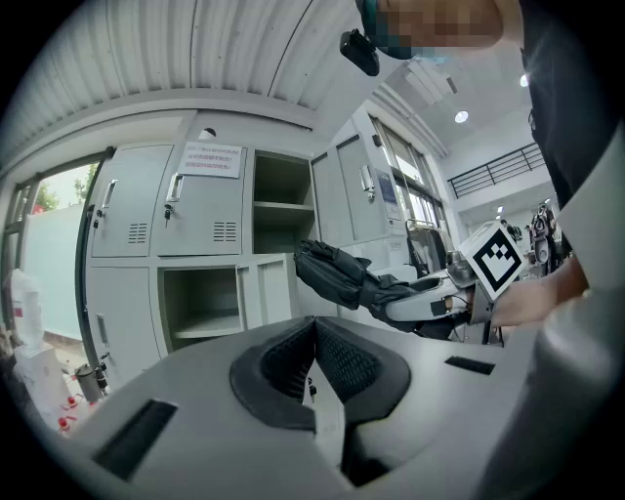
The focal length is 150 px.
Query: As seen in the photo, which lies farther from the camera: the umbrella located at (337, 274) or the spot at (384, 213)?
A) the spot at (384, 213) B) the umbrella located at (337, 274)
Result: A
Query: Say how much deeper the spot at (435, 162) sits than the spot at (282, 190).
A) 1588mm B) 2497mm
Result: B
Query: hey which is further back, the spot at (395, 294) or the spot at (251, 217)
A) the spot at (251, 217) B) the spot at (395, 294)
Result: A
